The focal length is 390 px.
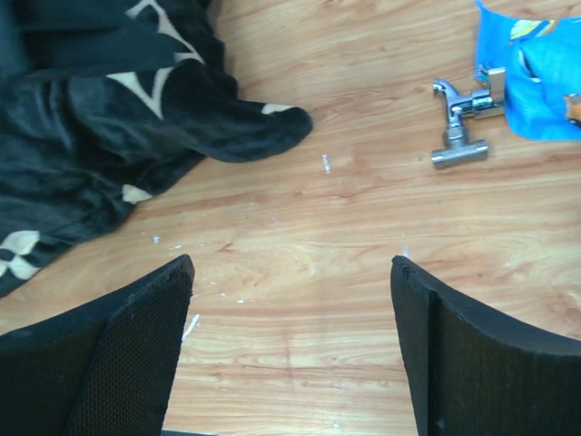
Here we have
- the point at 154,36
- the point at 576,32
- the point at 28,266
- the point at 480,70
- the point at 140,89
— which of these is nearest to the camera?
the point at 154,36

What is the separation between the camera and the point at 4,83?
1.507 ft

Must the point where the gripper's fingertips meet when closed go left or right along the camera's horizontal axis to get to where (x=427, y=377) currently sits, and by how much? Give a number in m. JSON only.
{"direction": "right", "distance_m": 0.035}

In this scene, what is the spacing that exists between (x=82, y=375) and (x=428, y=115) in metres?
0.420

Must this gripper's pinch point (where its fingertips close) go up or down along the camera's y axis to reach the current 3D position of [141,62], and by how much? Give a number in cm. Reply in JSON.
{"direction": "up", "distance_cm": 10.8}

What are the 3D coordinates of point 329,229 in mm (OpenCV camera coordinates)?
(43, 12, 428)

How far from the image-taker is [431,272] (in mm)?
367

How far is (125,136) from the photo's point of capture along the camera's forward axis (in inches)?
18.49

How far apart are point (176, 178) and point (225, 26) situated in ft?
0.872

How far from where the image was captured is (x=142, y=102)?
0.431 metres

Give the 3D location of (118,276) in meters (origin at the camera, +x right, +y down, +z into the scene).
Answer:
(-0.233, 0.080, 0.540)

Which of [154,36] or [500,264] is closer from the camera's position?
[154,36]

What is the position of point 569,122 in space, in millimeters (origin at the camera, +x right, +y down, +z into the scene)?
(258, -88, 344)

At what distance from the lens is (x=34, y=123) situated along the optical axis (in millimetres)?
462

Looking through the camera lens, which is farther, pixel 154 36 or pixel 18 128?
pixel 18 128

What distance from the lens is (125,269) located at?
21.23 inches

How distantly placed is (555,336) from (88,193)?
53.9 centimetres

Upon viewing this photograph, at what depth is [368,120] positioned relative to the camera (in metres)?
0.453

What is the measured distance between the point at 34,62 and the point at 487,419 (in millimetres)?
249

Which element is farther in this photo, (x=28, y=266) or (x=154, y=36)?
(x=28, y=266)

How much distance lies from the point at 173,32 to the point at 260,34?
16.1cm

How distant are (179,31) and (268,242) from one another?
0.908 feet

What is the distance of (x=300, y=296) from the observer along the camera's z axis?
1.369 feet

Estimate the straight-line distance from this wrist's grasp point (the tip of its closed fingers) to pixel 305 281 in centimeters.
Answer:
27.6

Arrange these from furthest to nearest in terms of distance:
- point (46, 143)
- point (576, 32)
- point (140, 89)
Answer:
1. point (46, 143)
2. point (140, 89)
3. point (576, 32)

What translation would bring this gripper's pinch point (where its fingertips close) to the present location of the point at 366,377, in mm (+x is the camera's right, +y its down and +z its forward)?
(70, 130, 212)

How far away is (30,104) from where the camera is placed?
0.457 meters
